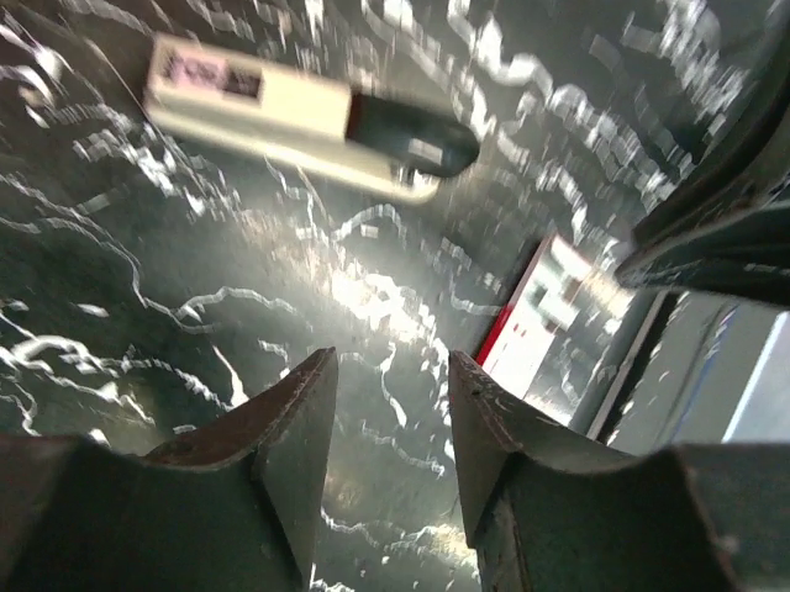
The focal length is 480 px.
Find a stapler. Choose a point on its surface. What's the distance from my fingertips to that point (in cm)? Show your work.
Where the fingertips would meet: pixel (390, 363), depth: about 14.9 cm
Stapler: pixel (231, 99), depth: about 19.8 cm
Ahead = object depth - fingertip depth = 19.8 - 14.9 = 4.9 cm
Right of the fingertips: about -6.6 cm
Down from the fingertips: about -10.3 cm
Distance = sqrt(ahead^2 + right^2 + down^2) = sqrt(4.9^2 + (-6.6)^2 + (-10.3)^2) = 13.2 cm
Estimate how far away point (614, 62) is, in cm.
33.1
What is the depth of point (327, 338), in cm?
26.5
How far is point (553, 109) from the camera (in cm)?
31.4
